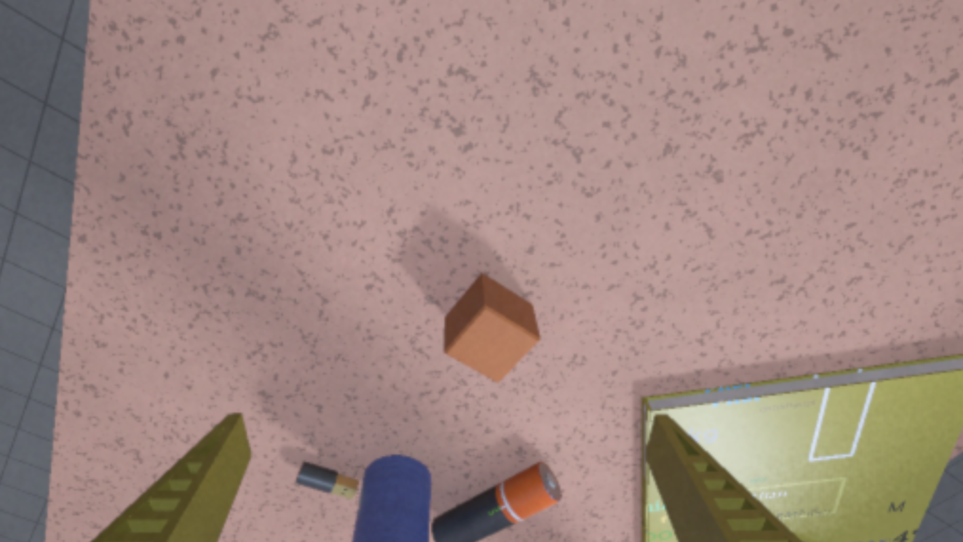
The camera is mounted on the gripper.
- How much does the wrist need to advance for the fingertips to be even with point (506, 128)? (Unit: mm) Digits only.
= 91
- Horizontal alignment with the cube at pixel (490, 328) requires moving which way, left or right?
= right
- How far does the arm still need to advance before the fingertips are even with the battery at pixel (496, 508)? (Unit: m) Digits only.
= 0.083
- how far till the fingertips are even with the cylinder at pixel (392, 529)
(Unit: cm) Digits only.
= 5.6
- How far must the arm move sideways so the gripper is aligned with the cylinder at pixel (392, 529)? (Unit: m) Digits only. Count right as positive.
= -0.026
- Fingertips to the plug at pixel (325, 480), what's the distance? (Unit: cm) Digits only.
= 15.9
